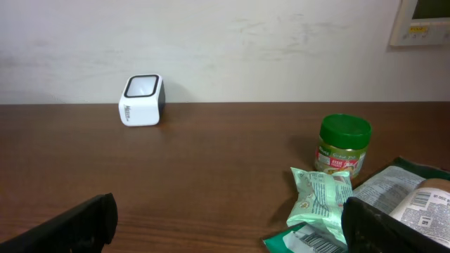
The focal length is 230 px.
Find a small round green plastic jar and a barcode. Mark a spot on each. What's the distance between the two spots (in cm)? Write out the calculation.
Small round green plastic jar: pixel (346, 130), depth: about 31.4 cm
Barcode: pixel (422, 196), depth: about 24.7 cm
Offset in the image plane: about 8.6 cm
Depth offset = 31.4 - 24.7 = 6.7 cm
Distance = sqrt(offset in the image plane^2 + depth offset^2) = sqrt(8.6^2 + 6.7^2) = 10.9 cm
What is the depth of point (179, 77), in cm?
61.0
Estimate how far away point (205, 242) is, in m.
0.268
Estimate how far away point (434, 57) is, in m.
0.520
